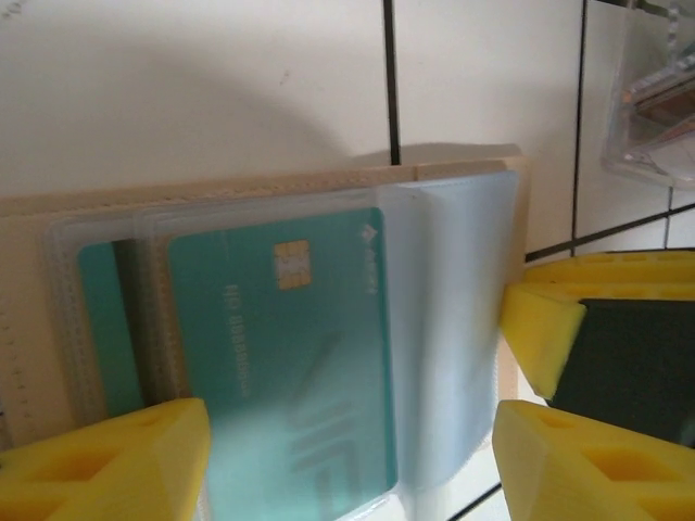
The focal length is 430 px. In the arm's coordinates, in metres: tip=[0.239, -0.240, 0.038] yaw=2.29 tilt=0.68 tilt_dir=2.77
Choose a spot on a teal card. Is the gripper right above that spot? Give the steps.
Teal card: at (283, 359)
Going straight down, the gripper lands at: (304, 385)
Error right in the picture ≈ -0.006 m
Error up in the picture ≈ 0.008 m
Picture right, in the arm's axes = (cos(yaw), sin(yaw)) = (cos(2.29), sin(2.29)) = (-0.659, 0.752)
Picture up, in the arm's axes = (-sin(yaw), cos(yaw)) = (-0.752, -0.659)
Move = error right · picture right + error up · picture up = -0.006 · (-0.659, 0.752) + 0.008 · (-0.752, -0.659) = (-0.002, -0.010) m
New position = tip + move = (0.239, -0.240) + (-0.002, -0.010) = (0.237, -0.250) m
Length of the move = √((-0.002)² + (-0.010)²) = 0.010 m
Lined up (within 0.02 m)? 0.010 < 0.02, so yes
